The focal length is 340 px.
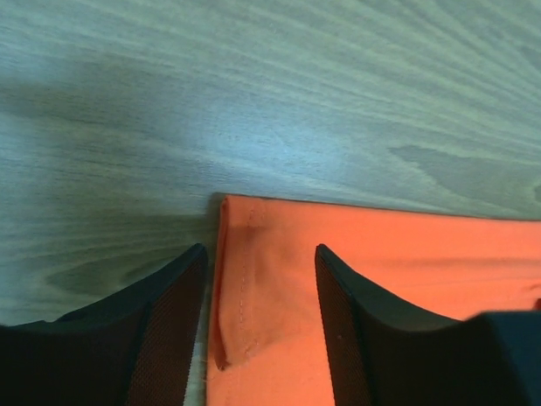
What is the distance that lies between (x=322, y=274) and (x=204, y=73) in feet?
0.312

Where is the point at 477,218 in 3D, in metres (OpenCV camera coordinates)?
(0.160, 0.012, 0.260)

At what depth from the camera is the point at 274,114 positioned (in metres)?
0.163

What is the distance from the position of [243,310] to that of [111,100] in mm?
112

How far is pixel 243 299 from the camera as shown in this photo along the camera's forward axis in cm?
17.0

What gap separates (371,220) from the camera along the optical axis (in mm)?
202

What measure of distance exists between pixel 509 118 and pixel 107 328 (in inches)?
11.89

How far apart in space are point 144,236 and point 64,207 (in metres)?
0.032

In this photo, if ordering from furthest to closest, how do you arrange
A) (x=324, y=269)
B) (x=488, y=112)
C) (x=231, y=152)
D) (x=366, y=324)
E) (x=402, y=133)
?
(x=488, y=112), (x=402, y=133), (x=231, y=152), (x=324, y=269), (x=366, y=324)

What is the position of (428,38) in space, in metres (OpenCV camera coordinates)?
(0.093, -0.097, 0.201)

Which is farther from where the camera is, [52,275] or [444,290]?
[444,290]

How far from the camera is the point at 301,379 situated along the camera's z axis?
0.200m

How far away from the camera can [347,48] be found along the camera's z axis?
6.90 inches

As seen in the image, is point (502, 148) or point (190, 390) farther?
point (502, 148)

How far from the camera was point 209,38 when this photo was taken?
5.59 inches

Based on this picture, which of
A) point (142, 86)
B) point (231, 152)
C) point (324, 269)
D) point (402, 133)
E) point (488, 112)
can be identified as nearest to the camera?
point (324, 269)

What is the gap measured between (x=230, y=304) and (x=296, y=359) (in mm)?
64

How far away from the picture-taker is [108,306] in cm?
8.1

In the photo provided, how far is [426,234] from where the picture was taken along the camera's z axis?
230 millimetres

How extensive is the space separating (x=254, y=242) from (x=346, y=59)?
0.105 metres

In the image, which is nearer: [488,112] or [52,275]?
[52,275]

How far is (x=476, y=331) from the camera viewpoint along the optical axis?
1.34 inches

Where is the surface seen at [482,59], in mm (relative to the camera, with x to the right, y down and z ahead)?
(142, -96, 228)
